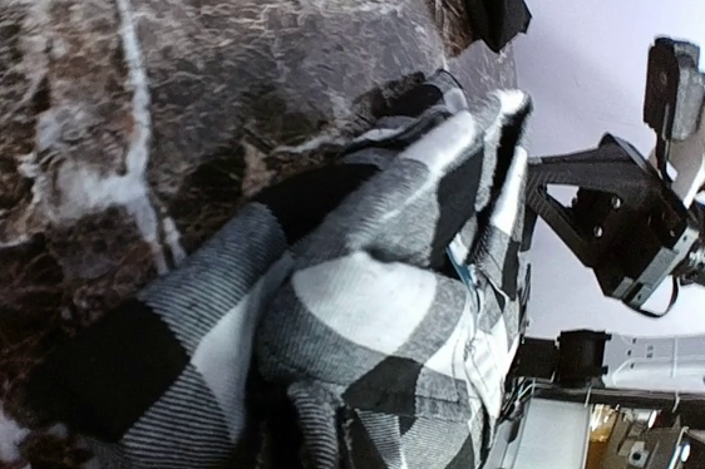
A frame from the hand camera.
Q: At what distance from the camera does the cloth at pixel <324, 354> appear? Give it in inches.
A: The cloth at pixel <324, 354> sits about 3.3 inches away.
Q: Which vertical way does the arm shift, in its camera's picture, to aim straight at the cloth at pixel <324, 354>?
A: Direction: up.
